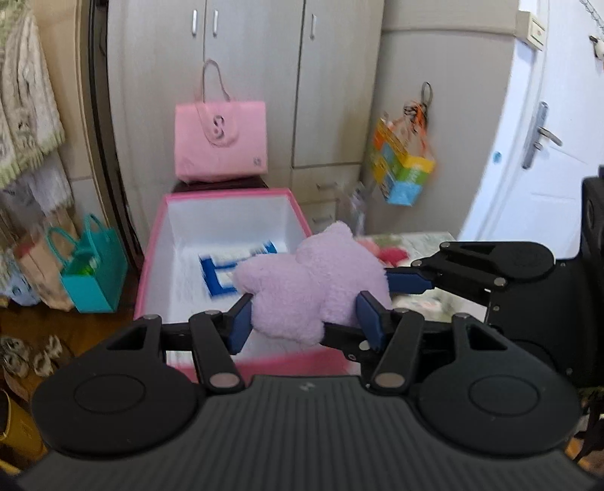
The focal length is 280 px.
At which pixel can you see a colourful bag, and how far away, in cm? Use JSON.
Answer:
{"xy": [399, 170], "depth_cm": 84.0}

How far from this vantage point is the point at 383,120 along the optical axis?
36.65 inches

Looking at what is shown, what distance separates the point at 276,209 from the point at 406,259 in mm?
238

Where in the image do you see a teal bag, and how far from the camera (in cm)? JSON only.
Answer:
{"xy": [92, 276], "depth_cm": 73.1}

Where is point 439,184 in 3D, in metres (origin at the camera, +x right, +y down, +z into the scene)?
(0.429, -0.156, 0.822)

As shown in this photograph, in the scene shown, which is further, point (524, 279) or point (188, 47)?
point (188, 47)

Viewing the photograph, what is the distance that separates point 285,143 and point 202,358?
1.092 metres

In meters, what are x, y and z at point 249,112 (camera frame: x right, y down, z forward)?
(-0.188, -0.405, 0.877)

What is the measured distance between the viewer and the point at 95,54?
64.6 cm

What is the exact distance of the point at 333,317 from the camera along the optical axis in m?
0.143

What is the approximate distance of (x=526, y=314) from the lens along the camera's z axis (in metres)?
0.107

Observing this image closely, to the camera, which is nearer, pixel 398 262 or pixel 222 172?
pixel 398 262

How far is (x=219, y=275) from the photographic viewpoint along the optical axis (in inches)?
15.70

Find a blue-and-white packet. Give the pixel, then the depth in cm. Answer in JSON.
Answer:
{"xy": [222, 271], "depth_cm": 40.5}

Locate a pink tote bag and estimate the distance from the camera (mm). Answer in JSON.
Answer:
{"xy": [221, 144], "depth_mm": 871}

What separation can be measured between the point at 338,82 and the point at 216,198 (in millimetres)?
845

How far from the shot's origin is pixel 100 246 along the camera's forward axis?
33.01 inches

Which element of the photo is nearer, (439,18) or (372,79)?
(439,18)

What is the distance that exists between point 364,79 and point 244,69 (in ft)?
1.637

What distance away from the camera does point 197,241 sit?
45.4 cm

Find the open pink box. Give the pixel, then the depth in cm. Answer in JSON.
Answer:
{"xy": [158, 226], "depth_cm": 34.5}

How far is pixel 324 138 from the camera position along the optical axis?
1.138m
